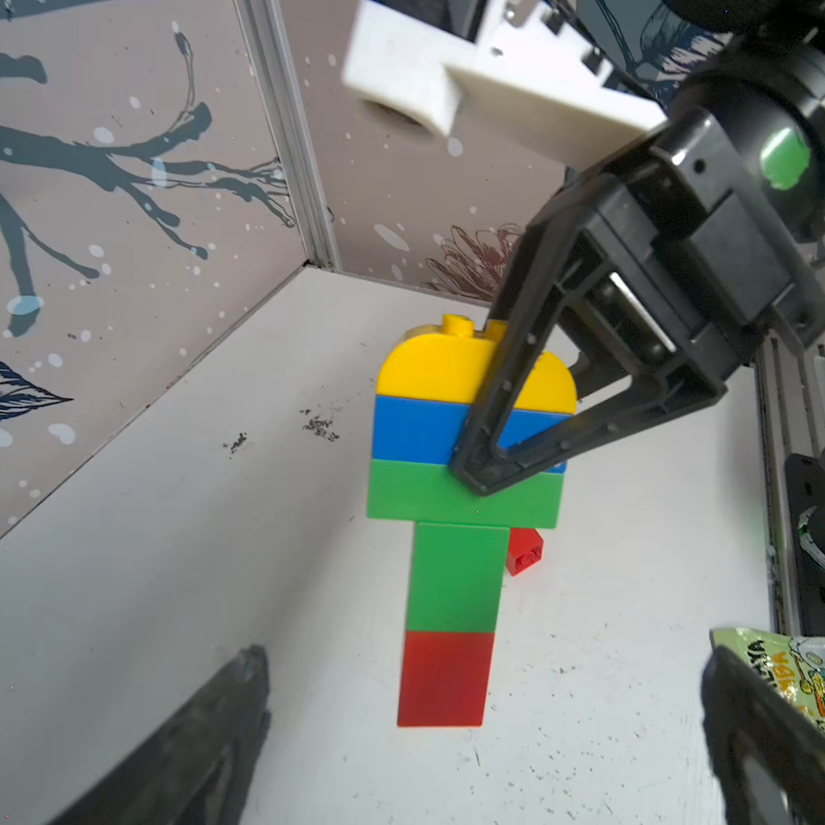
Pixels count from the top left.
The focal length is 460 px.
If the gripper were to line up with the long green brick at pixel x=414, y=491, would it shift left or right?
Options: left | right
left

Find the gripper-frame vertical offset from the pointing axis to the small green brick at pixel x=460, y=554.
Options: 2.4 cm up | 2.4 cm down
2.4 cm down

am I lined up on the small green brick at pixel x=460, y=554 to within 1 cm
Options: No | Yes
No

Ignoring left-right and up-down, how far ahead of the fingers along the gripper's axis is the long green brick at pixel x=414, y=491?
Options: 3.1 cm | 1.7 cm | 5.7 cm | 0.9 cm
5.7 cm

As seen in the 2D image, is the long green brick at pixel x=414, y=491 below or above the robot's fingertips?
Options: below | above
above

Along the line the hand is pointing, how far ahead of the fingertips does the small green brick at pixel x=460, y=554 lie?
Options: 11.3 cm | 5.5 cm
5.5 cm

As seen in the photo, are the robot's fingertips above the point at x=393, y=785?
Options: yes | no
yes

